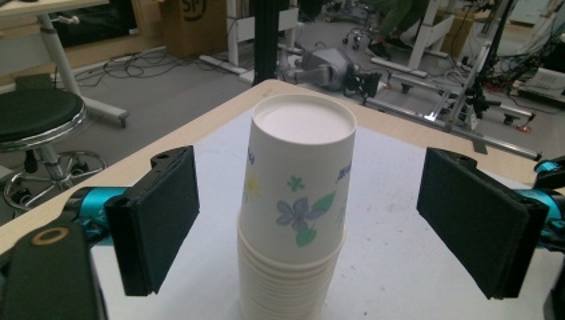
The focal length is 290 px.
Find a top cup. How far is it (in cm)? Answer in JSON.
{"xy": [303, 124], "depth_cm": 15.1}
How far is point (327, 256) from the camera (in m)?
0.177
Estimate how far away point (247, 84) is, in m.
2.099
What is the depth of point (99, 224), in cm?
7.3
